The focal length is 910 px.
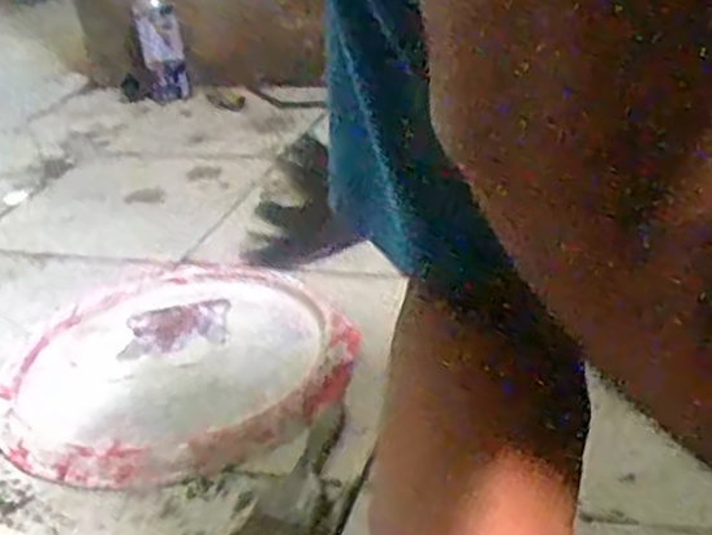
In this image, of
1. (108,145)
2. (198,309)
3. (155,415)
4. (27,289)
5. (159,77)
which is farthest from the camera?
(159,77)

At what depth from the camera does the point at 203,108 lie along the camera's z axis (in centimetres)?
140.7

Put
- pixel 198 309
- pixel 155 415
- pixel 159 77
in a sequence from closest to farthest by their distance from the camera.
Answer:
pixel 155 415, pixel 198 309, pixel 159 77

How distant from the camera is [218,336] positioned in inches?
33.45

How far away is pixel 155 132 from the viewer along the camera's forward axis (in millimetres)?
1382

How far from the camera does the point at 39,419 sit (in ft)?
2.42

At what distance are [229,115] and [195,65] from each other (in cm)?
16.8

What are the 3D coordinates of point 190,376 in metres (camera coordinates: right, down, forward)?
(-0.144, 0.095, 0.795)

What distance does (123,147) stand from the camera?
1.33 meters

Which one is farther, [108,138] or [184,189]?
[108,138]

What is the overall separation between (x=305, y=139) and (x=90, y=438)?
68.3cm

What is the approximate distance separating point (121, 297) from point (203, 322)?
108 millimetres

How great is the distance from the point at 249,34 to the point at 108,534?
1004mm

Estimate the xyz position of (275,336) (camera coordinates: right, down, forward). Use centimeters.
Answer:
(-7.3, 6.2, 82.6)

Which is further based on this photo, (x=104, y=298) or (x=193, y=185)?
(x=193, y=185)

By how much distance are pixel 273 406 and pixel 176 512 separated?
117 mm

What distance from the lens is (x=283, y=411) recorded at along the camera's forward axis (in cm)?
71.8

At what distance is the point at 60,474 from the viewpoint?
2.242 ft

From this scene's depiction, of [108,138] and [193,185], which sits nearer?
[193,185]

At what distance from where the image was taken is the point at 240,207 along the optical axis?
1104 millimetres

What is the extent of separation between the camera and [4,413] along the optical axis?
0.75 m

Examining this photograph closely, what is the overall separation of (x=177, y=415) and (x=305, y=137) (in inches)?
25.48

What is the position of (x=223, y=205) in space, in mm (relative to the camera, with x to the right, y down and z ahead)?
(-163, -77, 1121)
